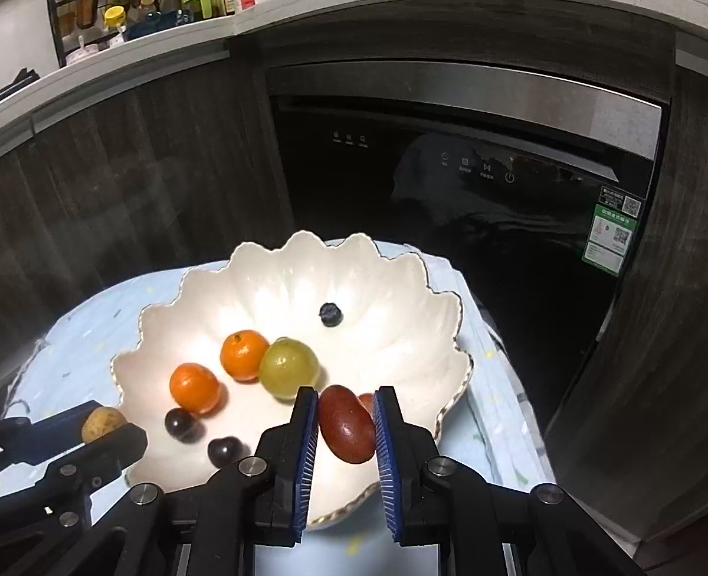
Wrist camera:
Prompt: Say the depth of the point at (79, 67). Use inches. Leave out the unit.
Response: 13.3

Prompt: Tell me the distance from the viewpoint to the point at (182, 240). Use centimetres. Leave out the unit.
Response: 61.6

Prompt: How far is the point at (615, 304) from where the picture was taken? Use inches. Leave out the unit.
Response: 12.0

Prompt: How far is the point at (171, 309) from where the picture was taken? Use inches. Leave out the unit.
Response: 12.5

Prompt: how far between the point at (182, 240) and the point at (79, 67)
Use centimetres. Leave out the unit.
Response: 37.2

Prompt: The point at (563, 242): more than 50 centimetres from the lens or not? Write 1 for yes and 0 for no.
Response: 0

